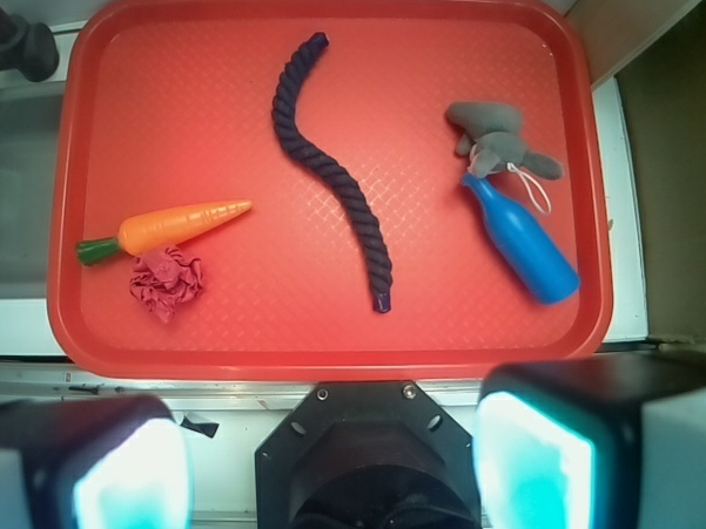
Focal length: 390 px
What's the distance from my viewpoint to the point at <212, 390>?
Answer:
10.7 inches
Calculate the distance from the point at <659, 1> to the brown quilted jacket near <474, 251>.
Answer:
I can't find the brown quilted jacket in this picture.
At which pixel can you see a red tray, and how far away, in inches?
Answer:
<333, 353>, 10.8 inches
